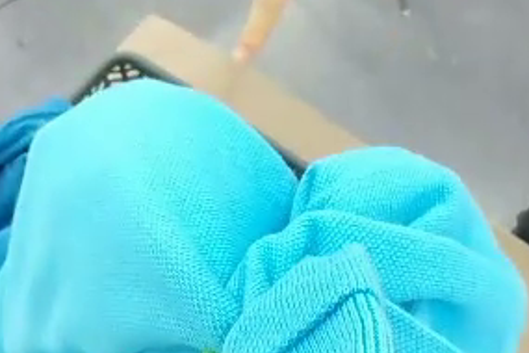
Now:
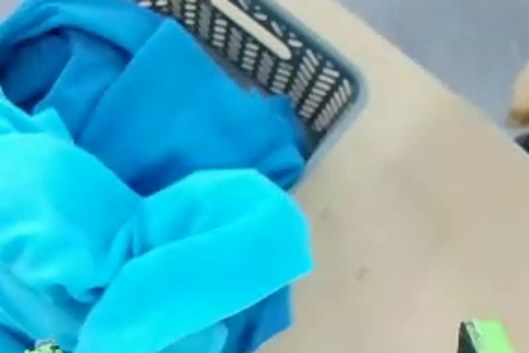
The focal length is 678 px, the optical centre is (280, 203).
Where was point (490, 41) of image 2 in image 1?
[491, 118]
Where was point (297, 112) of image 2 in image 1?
hidden
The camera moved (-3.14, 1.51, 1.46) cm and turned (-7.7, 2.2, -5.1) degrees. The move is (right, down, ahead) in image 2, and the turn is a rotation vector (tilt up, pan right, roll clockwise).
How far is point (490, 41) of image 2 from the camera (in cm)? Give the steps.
Same point in image 1: (491, 118)
Lens distortion: too large to triangulate
Depth by eye ~ 160.3 cm
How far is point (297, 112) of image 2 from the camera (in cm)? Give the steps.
Same point in image 1: hidden, so can't triangulate
Depth by eye ~ 57.0 cm
